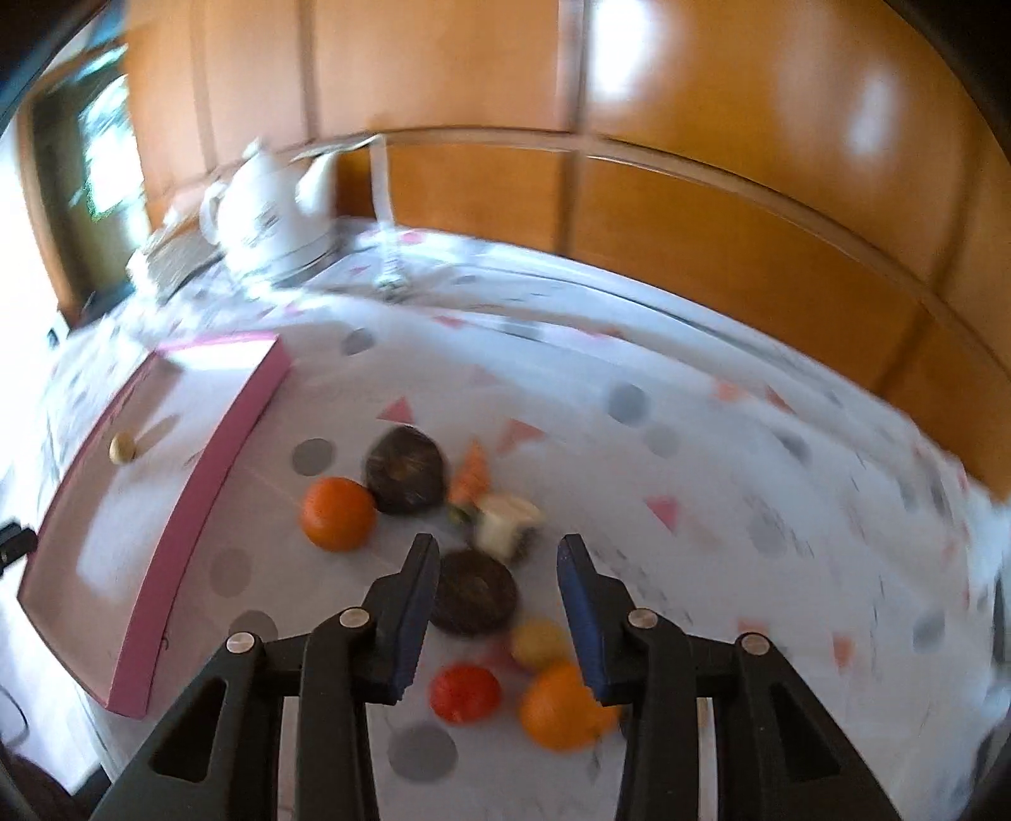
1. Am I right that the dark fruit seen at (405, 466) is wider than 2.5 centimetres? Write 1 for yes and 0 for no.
1
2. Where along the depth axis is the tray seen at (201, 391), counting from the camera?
I'd estimate 26.8 centimetres.
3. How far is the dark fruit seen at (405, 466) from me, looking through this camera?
It's 19.7 centimetres away.
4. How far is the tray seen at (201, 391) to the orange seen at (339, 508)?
About 21.7 centimetres apart.
